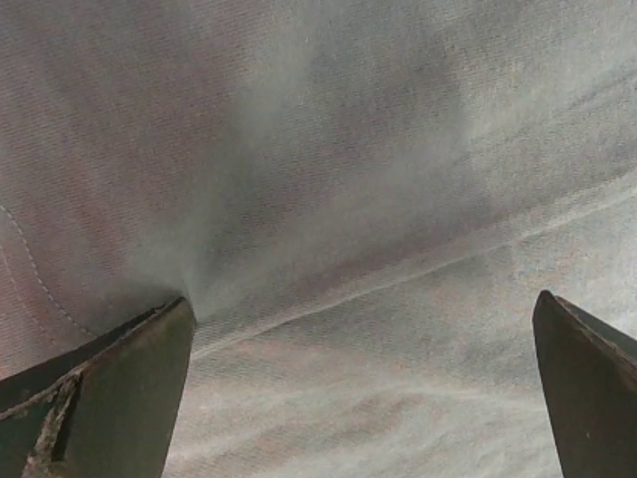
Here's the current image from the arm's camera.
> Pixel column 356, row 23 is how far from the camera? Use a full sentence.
As far as I can tell, pixel column 356, row 23 is 12.8 cm from the camera.
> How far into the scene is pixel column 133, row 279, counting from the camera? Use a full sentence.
Measured from the camera, pixel column 133, row 279 is 15.7 cm away.
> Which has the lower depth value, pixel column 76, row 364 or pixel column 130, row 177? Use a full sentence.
From the camera's viewpoint, the closer of pixel column 76, row 364 and pixel column 130, row 177 is pixel column 76, row 364.
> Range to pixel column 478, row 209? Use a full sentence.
In camera coordinates, pixel column 478, row 209 has a depth of 15.3 cm.
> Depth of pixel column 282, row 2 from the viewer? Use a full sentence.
Pixel column 282, row 2 is at a depth of 12.5 cm.
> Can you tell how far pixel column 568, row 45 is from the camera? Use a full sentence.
Pixel column 568, row 45 has a depth from the camera of 13.2 cm.
